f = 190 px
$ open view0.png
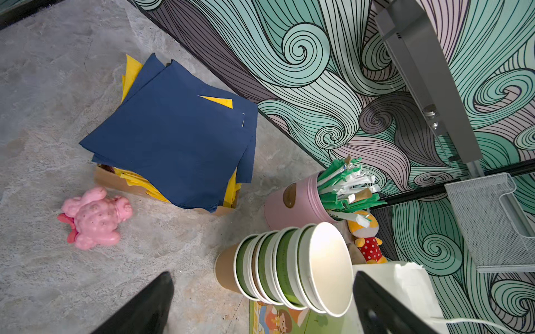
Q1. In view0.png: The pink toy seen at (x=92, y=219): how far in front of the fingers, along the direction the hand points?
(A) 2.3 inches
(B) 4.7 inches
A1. B

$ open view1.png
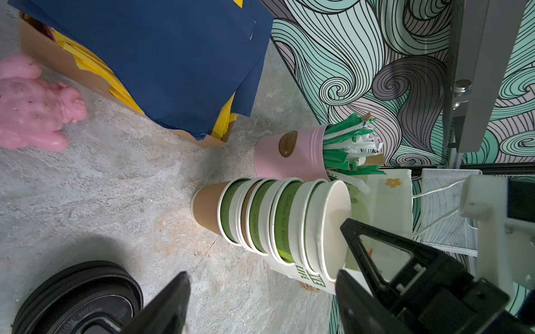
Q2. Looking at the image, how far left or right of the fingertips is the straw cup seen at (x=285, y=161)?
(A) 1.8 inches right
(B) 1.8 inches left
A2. A

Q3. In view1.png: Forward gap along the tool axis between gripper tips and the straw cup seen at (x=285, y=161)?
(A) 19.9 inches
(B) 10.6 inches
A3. B

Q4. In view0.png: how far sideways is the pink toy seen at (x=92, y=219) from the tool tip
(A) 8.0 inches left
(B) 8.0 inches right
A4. A

